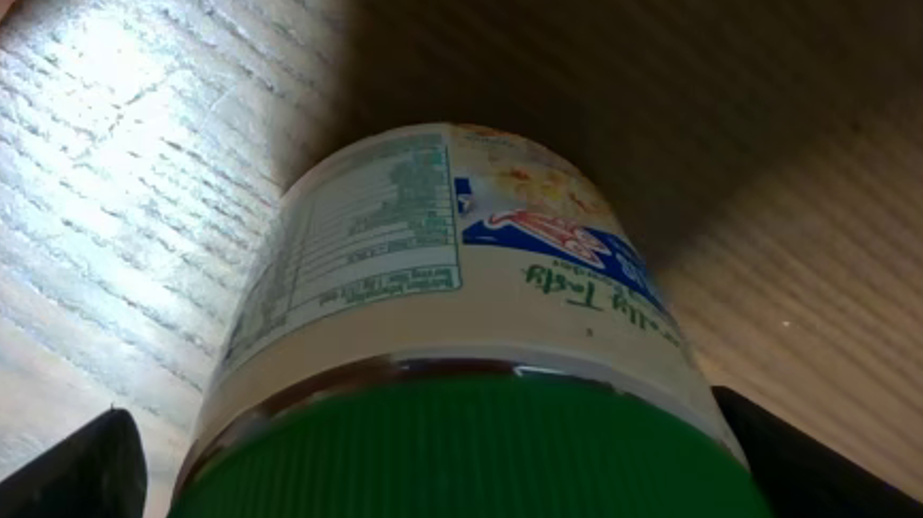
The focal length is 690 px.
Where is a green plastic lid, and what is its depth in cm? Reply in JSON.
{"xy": [489, 482], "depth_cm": 5.2}
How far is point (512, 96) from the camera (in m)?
0.114
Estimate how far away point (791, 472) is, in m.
0.070
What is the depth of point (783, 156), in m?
0.118
